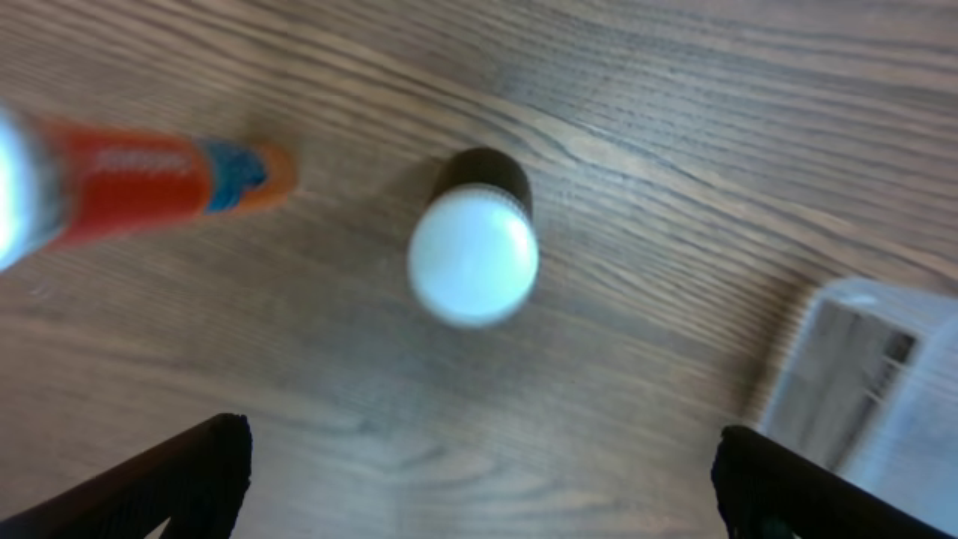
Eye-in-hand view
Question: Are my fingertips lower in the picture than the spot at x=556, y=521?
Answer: No.

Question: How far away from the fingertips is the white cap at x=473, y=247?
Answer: 4.0 cm.

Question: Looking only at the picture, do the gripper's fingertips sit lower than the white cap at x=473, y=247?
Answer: Yes.

